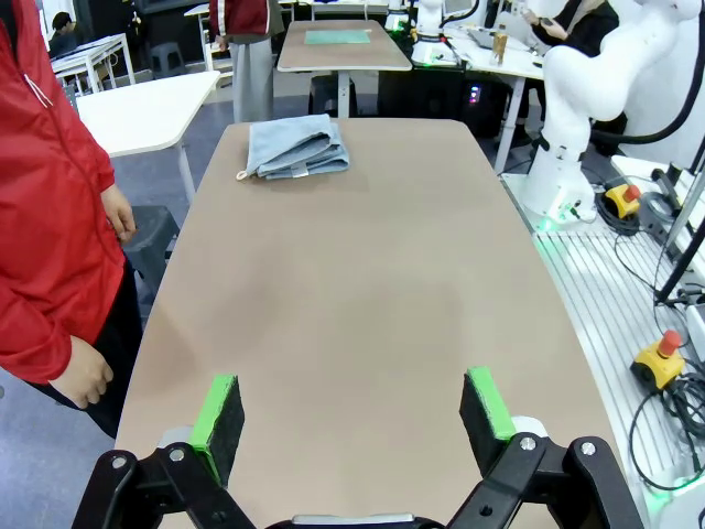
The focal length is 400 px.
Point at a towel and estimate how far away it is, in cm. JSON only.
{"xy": [290, 148], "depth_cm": 76.4}
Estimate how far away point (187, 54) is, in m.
3.885
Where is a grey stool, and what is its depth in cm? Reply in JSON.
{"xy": [158, 228], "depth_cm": 135.2}
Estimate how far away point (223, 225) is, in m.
0.653
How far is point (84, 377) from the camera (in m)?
0.458
